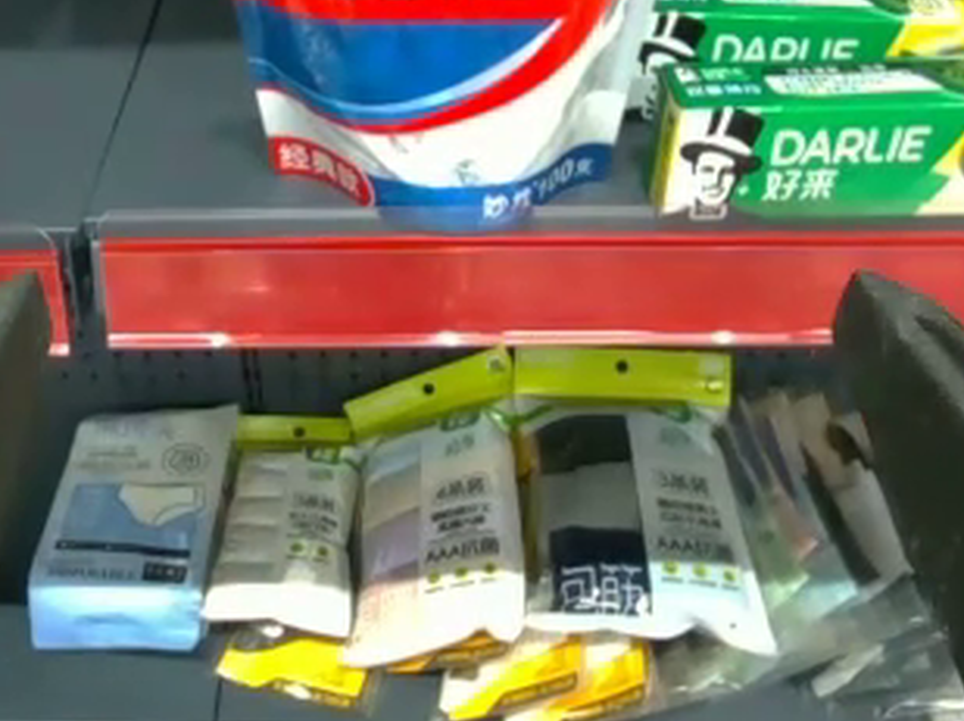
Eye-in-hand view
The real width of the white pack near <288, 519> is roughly 3.5 in.
